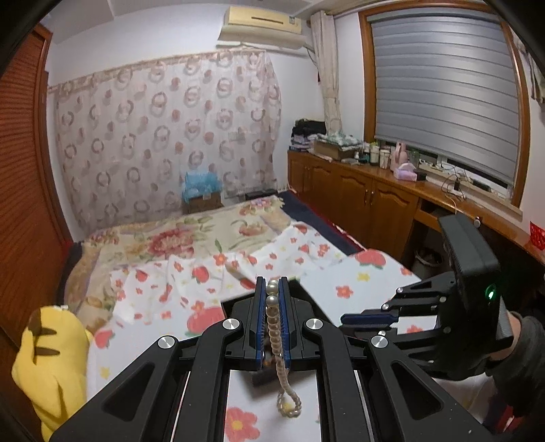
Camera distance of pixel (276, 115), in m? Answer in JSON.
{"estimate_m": 1.945}
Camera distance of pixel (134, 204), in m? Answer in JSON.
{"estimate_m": 1.695}
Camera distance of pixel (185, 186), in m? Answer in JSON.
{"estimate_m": 1.894}
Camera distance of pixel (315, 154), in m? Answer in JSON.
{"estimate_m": 1.873}
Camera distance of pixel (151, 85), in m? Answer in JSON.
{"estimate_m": 1.291}
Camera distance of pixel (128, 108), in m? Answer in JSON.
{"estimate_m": 1.288}
